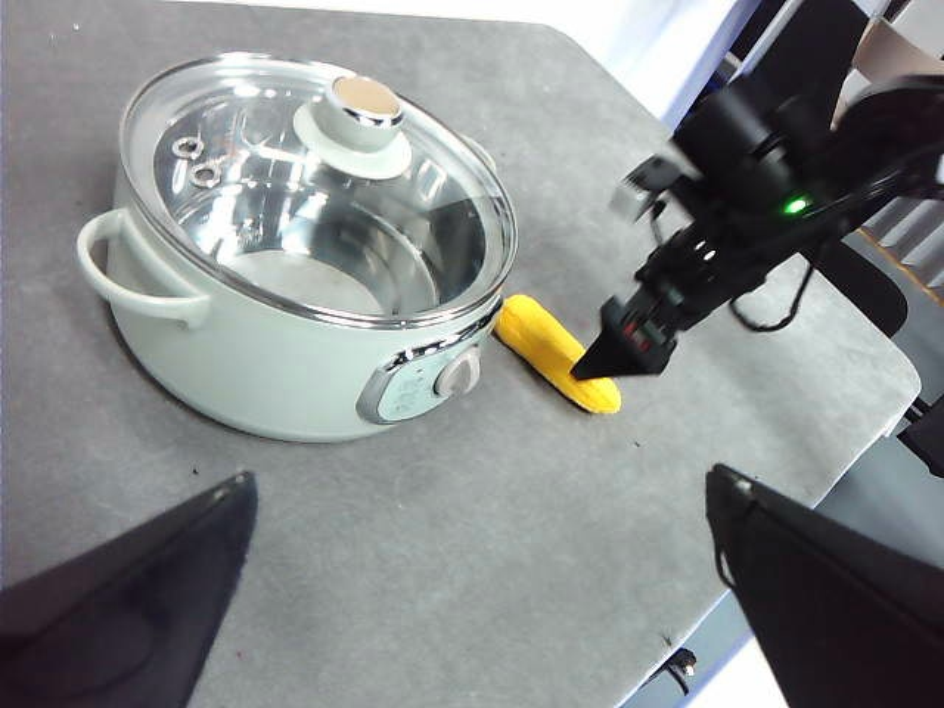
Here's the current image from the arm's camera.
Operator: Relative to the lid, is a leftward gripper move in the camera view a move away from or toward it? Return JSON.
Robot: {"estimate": "toward"}
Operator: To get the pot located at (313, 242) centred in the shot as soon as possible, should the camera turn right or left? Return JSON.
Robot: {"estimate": "left"}
